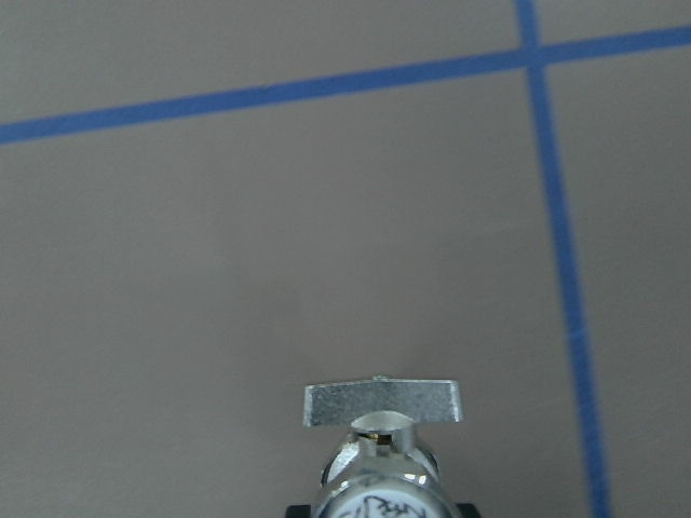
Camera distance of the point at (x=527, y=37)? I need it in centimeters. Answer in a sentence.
The camera is separated from the point at (x=527, y=37) by 25.0 cm.
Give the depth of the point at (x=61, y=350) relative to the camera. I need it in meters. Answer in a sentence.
In camera coordinates, the point at (x=61, y=350) has a depth of 0.244 m.
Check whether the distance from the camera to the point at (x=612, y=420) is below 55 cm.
yep
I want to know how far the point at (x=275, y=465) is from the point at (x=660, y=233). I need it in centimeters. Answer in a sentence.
Between the point at (x=275, y=465) and the point at (x=660, y=233), the distance is 21.8 cm.
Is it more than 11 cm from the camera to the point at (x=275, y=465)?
yep
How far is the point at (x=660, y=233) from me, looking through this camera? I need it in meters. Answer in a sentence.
From the viewpoint of this photo, the point at (x=660, y=233) is 0.244 m away.
